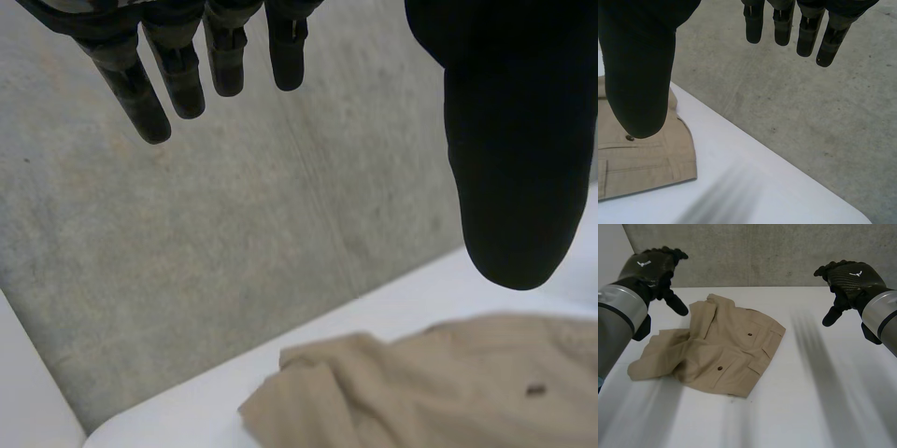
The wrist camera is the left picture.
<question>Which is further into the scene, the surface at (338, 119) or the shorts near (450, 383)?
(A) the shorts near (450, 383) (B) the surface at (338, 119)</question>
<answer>B</answer>
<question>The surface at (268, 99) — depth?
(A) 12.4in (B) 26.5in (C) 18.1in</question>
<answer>B</answer>
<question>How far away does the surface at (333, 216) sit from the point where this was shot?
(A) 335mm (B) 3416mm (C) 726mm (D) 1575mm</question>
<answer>C</answer>
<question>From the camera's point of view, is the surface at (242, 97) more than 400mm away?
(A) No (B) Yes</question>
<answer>B</answer>
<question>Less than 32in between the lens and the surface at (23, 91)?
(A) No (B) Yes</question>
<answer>B</answer>
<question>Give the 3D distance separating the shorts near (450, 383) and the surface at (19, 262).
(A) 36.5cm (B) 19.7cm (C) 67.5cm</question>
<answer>C</answer>
